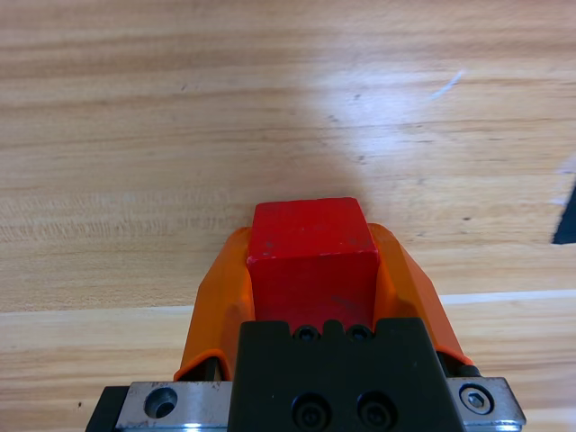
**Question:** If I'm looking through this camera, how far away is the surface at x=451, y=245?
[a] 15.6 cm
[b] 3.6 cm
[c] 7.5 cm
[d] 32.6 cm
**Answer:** a

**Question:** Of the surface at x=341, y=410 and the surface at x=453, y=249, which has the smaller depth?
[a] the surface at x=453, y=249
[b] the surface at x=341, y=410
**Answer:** b

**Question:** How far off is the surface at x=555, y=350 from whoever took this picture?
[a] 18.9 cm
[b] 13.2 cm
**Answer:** a

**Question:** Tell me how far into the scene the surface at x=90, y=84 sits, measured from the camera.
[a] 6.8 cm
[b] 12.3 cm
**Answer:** b

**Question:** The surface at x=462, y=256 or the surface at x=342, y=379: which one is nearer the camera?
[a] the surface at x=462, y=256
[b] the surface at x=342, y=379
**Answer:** b

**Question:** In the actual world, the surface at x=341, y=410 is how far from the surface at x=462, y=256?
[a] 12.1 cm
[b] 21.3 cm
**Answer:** a

